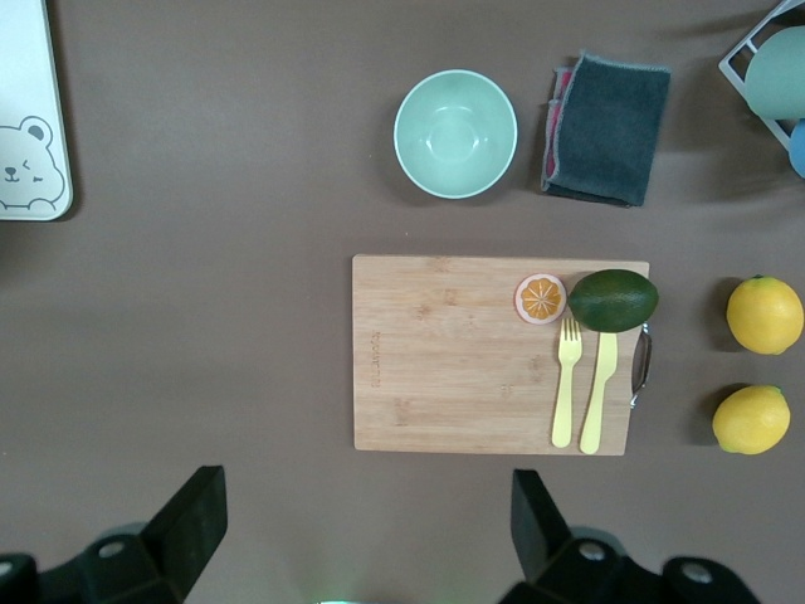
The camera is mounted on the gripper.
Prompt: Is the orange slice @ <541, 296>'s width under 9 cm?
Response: yes

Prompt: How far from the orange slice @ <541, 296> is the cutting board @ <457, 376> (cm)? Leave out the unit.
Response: 13.3

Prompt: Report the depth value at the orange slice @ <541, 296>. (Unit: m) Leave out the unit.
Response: 0.541

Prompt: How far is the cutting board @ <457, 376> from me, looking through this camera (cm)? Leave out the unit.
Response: 56.9

